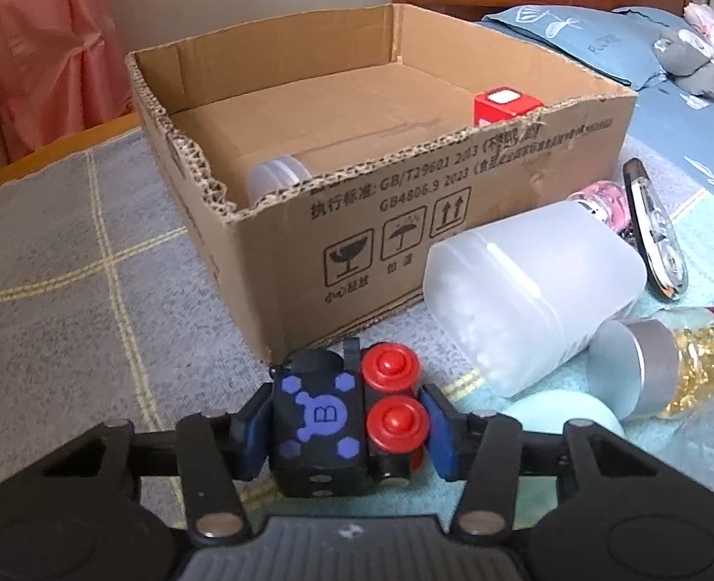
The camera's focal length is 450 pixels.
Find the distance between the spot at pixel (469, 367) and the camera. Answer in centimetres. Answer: 17.7 centimetres
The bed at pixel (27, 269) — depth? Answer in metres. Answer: 0.204 metres
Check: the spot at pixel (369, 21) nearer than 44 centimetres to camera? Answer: Yes
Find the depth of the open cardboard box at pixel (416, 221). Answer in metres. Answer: 0.162 metres
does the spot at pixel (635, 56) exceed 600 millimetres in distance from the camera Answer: Yes
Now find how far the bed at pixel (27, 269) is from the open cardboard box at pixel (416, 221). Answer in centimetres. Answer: 21.5 centimetres
